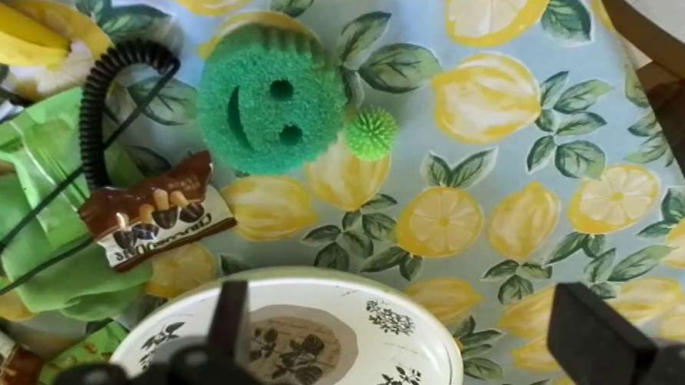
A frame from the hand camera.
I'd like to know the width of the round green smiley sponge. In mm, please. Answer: 97 millimetres.
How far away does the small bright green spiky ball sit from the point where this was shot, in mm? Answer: 393 millimetres.
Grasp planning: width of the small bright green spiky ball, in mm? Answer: 37 millimetres.
